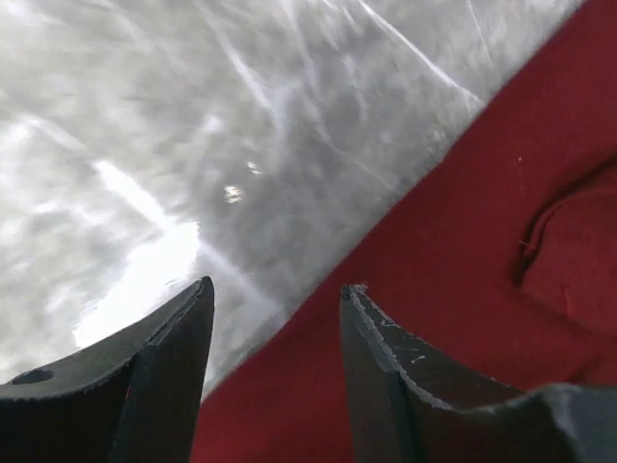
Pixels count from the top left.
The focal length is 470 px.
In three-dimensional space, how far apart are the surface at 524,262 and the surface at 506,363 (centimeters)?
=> roughly 4.0 cm
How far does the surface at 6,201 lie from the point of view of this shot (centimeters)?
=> 17.2 cm, roughly.
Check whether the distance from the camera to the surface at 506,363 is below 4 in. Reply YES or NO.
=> NO
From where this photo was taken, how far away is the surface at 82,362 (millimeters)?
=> 82 mm or so.
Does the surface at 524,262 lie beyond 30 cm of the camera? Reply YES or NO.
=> NO
